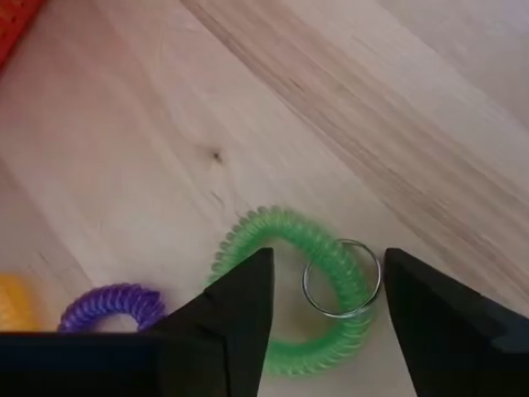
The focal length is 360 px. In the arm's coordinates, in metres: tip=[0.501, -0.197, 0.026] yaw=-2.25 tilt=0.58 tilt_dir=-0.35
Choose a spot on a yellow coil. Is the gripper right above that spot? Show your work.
Yellow coil: at (15, 318)
Spot straight below the gripper: (331, 265)
Error right in the image ≈ -0.126 m
Error up in the image ≈ -0.021 m
Image right, in the arm's axes = (cos(yaw), sin(yaw)) = (cos(-2.25), sin(-2.25)) = (-0.628, -0.778)
Image up, in the arm's axes = (-sin(yaw), cos(yaw)) = (0.778, -0.628)
Move = error right × image right + error up × image up = -0.126 × (-0.628, -0.778) + (-0.021) × (0.778, -0.628) = (0.063, 0.111) m
New position = tip + move = (0.501, -0.197) + (0.063, 0.111) = (0.564, -0.086) m
Distance to move = √(0.063² + 0.111²) = 0.128 m
Lined up (within 0.02 m)? 0.128 ≥ 0.02, so no
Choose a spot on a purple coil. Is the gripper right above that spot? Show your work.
Purple coil: at (130, 299)
Spot straight below the gripper: (331, 265)
Error right in the image ≈ -0.074 m
Error up in the image ≈ -0.012 m
Image right, in the arm's axes = (cos(yaw), sin(yaw)) = (cos(-2.25), sin(-2.25)) = (-0.628, -0.778)
Image up, in the arm's axes = (-sin(yaw), cos(yaw)) = (0.778, -0.628)
Move = error right × image right + error up × image up = -0.074 × (-0.628, -0.778) + (-0.012) × (0.778, -0.628) = (0.037, 0.065) m
New position = tip + move = (0.501, -0.197) + (0.037, 0.065) = (0.538, -0.132) m
Distance to move = √(0.037² + 0.065²) = 0.075 m
Lined up (within 0.02 m)? 0.075 ≥ 0.02, so no
